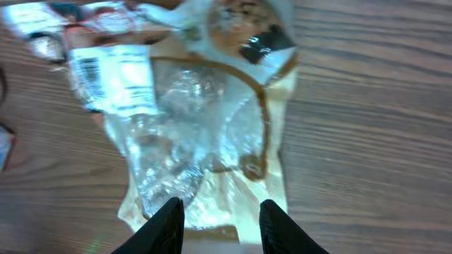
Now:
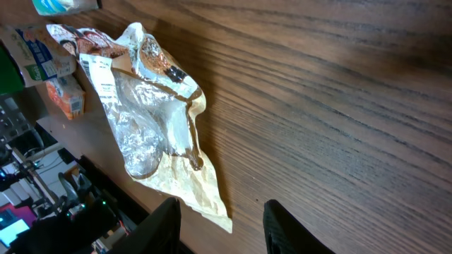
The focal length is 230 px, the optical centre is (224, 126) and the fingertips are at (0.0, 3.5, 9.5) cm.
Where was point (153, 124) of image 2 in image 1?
[198, 133]
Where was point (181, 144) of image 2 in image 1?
[236, 152]
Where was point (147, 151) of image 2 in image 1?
[180, 176]
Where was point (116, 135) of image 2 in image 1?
[134, 164]
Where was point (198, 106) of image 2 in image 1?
[279, 91]
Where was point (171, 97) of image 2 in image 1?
[239, 86]
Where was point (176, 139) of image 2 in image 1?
[227, 147]
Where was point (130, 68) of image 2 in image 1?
[185, 53]
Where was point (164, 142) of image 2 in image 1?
[209, 157]
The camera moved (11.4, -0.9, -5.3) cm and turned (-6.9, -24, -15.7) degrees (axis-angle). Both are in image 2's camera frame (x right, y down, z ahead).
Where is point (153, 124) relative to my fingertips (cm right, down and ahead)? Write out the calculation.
Same point in image 1: (198, 133)
Lens distortion: small
Corrected for the turn = (198, 133) rotated by (6.9, 24, 15.7) degrees = (299, 111)
Parallax in x = 299 - 153 = 146 px
Pixels from centre = 299 - 224 = 75 px
Depth = (focal length * move right - pixels from centre * move ahead) / parallax = (230 * 11.4 - 75 * (-5.3)) / 146 = (2622 - (-397.5)) / 146 = 3019.5 / 146 = 20.7 cm
Right of the camera = (x - centre x) * depth / focal length = (153 - 224) * 20.7 / 230 = -6.4 cm
Down from the camera = (y - centre y) * depth / focal length = (124 - 126) * 20.7 / 230 = -0.2 cm
Offset = (right, down, depth) - fingertips = (-6.4, -0.2, 20.7) - (0.0, 3.5, 9.5) = (-6.4, -3.7, 11.2) cm
Is that point where the fingertips would close? no
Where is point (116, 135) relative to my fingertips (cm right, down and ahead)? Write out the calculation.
Same point in image 1: (134, 164)
Lens distortion: small
Corrected for the turn = (134, 164) rotated by (6.9, 24, 15.7) degrees = (231, 123)
Parallax in x = 231 - 116 = 115 px
Pixels from centre = 231 - 224 = 7 px
Depth = (focal length * move right - pixels from centre * move ahead) / parallax = (230 * 11.4 - 7 * (-5.3)) / 115 = (2622 - (-37.1)) / 115 = 2659.1 / 115 = 23.1 cm
Right of the camera = (x - centre x) * depth / focal length = (116 - 224) * 23.1 / 230 = -10.8 cm
Down from the camera = (y - centre y) * depth / focal length = (135 - 126) * 23.1 / 230 = 0.9 cm
Offset = (right, down, depth) - fingertips = (-10.8, 0.9, 23.1) - (0.0, 3.5, 9.5) = (-10.8, -2.6, 13.6) cm
Is that point where the fingertips would close? no
